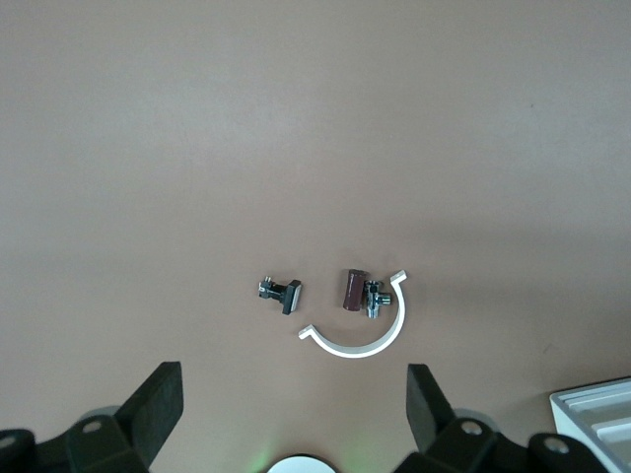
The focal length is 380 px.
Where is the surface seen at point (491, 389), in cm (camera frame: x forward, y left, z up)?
(63.8, -29.1, -25.1)

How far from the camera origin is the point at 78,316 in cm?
66.0

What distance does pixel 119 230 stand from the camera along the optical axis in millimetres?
626

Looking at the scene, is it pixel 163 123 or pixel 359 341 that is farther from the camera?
pixel 359 341

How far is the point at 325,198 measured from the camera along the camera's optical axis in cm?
59.6

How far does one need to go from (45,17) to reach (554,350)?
947mm

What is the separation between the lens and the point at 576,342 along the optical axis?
61.4 cm

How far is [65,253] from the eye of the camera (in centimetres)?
63.9

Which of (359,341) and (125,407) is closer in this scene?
(125,407)

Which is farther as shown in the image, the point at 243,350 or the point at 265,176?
the point at 243,350

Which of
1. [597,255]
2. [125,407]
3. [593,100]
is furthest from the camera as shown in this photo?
[597,255]

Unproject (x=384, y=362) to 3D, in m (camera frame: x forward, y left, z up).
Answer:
(0.641, -0.110, -0.204)

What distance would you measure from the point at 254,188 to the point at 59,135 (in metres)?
0.324

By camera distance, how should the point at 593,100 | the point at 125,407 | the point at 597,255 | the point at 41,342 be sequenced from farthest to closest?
the point at 41,342
the point at 597,255
the point at 593,100
the point at 125,407

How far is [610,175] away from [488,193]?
179mm

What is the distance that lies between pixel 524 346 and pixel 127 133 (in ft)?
2.366

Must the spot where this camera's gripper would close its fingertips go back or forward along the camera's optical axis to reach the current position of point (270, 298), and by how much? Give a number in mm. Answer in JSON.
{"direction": "forward", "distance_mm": 452}

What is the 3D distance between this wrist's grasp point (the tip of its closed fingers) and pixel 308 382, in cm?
52.6

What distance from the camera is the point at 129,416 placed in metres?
0.114

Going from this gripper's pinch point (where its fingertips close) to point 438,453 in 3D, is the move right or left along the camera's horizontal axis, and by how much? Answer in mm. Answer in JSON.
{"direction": "right", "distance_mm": 39}

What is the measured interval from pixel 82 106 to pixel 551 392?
0.889 meters

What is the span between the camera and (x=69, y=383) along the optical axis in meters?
0.686

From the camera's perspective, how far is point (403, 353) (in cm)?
63.6

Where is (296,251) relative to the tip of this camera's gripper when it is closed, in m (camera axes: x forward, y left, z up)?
(0.451, 0.026, 0.045)

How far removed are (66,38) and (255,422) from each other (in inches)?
27.28

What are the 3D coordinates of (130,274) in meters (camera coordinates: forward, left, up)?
(0.639, 0.316, -0.057)

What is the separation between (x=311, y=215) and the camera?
603 mm
